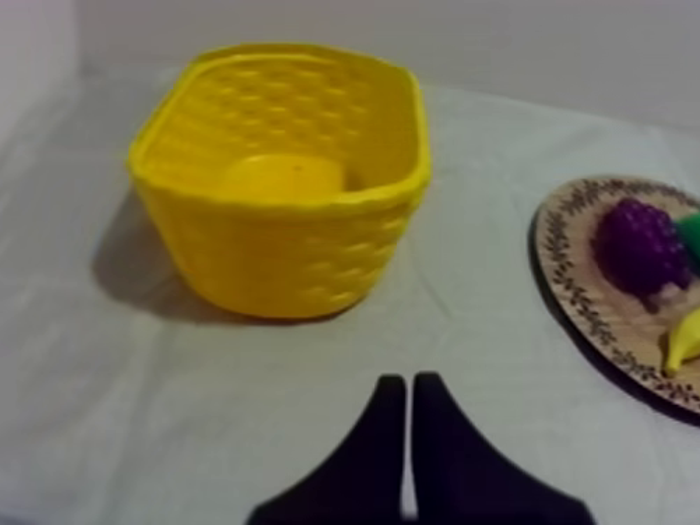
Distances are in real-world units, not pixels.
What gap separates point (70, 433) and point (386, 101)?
0.362 metres

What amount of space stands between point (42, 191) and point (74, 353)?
22.1cm

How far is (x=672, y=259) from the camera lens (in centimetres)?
39.9

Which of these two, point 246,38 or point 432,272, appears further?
point 246,38

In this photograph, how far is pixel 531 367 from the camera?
1.154 feet

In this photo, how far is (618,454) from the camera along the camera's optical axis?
11.75 inches

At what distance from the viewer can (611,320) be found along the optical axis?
38.7 cm

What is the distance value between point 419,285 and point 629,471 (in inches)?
8.11

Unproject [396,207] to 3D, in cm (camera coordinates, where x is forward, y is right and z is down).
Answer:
(32.2, 2.7, -3.3)

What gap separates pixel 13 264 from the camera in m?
0.402

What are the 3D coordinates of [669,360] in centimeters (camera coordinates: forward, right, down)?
(34.2, 23.3, 7.3)

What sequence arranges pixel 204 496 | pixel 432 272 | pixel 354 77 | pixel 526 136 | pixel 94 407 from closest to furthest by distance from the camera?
pixel 204 496 → pixel 94 407 → pixel 432 272 → pixel 354 77 → pixel 526 136

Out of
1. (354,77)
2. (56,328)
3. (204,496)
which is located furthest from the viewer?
(354,77)

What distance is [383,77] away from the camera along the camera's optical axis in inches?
18.00

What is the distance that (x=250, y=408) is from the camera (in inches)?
12.81

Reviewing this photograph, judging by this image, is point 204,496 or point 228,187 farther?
point 228,187

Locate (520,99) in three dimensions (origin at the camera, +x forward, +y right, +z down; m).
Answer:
(0.687, 0.229, -0.223)

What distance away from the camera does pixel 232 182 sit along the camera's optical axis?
0.496m

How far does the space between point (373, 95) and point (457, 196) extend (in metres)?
0.123

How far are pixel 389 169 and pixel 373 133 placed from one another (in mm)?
70

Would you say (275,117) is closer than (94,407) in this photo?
No

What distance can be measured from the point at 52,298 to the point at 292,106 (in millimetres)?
283

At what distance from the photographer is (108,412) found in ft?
1.027
